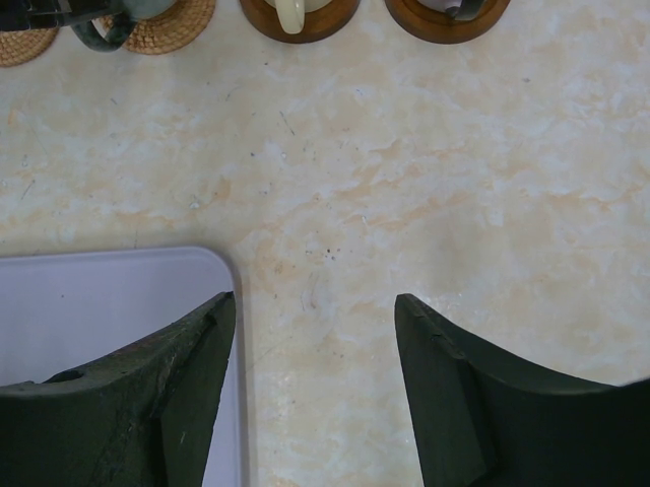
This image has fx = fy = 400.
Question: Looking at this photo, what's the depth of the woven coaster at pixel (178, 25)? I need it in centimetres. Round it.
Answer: 34 centimeters.

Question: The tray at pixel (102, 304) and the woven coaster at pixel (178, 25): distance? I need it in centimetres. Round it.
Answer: 25 centimeters.

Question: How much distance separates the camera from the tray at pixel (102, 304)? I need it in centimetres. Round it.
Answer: 32 centimeters.

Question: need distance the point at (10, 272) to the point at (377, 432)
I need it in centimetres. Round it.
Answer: 32 centimeters.

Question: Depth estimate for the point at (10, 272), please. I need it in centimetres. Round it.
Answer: 32 centimeters.

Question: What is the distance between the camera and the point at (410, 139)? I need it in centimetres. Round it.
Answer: 33 centimeters.

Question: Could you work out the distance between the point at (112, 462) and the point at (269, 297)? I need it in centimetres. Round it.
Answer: 25 centimeters.

